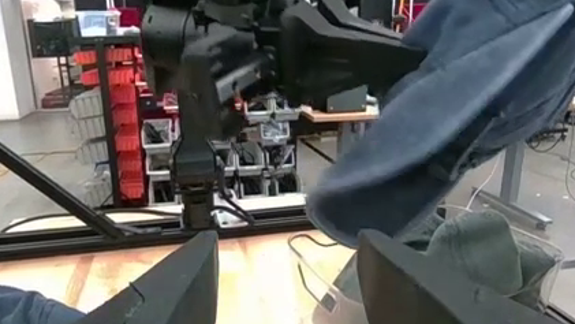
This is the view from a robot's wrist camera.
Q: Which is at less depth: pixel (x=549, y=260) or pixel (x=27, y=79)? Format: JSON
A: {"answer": "pixel (x=549, y=260)"}
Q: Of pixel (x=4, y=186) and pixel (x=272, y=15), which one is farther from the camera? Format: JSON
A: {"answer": "pixel (x=4, y=186)"}
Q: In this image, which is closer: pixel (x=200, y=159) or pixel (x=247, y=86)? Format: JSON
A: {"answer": "pixel (x=247, y=86)"}
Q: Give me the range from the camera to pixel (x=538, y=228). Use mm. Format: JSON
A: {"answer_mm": 2821}
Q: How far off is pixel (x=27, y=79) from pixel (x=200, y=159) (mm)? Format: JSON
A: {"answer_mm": 5049}
